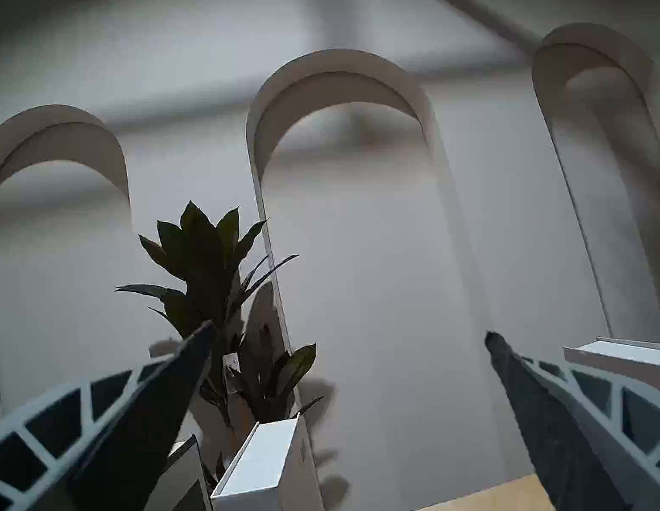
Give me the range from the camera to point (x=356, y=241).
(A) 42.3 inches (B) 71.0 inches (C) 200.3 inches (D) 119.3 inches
B
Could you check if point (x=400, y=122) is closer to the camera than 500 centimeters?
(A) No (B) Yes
B
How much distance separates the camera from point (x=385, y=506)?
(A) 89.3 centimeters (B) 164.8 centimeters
B
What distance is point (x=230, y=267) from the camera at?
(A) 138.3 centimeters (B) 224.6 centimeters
A
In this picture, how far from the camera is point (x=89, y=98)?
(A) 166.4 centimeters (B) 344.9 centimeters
A
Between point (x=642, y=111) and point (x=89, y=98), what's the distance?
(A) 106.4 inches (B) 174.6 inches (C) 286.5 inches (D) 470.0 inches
A
